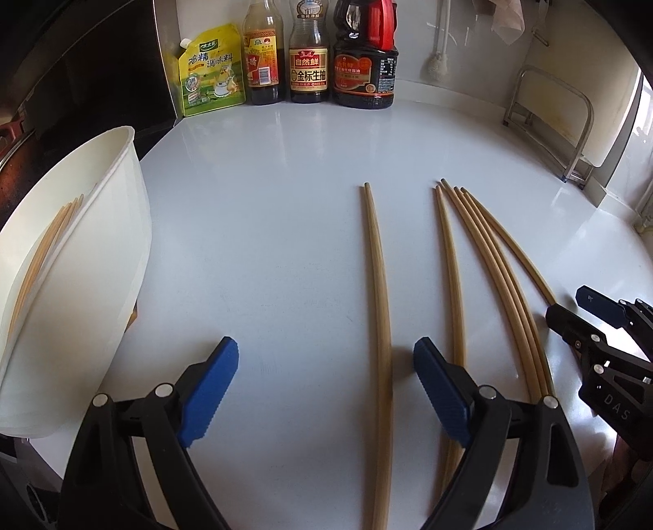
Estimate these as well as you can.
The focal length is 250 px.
Which one is less deep in the scene, the surface at x=301, y=379 or the surface at x=179, y=416?
The surface at x=179, y=416.
I'd like the distance from the camera to the surface at x=196, y=464.
About 8.2 cm.
How far back from the lens is the surface at x=191, y=226?
About 17.1 cm.
Tell which is farther away: the surface at x=418, y=476 or the surface at x=213, y=73.
The surface at x=213, y=73.
